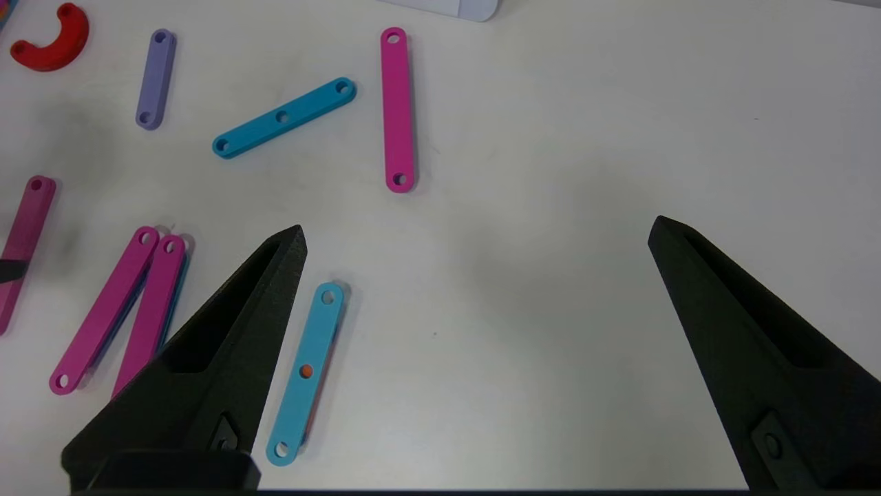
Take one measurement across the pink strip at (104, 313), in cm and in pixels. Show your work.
Physical span ≈ 13.0 cm
Edge pixels: (58, 394), (154, 228)
Span in the image = √((154 - 58)² + (394 - 228)²) = 192 px
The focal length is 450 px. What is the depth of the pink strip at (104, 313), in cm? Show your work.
Distance = focal length × physical span / span in the image = 450 × 13.0 / 192 = 30.5 cm
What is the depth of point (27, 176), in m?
0.362
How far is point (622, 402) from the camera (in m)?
0.279
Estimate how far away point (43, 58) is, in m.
0.376
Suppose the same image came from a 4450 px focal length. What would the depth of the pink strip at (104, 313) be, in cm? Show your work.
Distance = focal length × physical span / span in the image = 4450 × 13.0 / 192 = 301.3 cm
